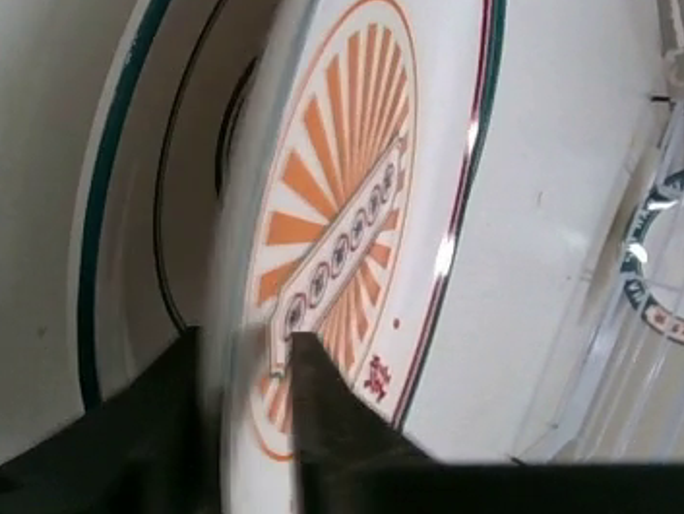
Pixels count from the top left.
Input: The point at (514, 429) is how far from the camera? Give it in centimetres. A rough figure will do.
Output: approximately 69 centimetres
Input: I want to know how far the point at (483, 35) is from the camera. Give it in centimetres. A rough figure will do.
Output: approximately 24 centimetres
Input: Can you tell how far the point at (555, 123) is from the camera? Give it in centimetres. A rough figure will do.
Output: approximately 43 centimetres
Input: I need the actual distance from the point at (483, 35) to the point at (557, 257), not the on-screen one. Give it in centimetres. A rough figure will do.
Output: approximately 37 centimetres
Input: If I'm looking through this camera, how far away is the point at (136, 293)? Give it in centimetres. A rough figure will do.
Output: approximately 14 centimetres
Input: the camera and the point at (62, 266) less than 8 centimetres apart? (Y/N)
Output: N
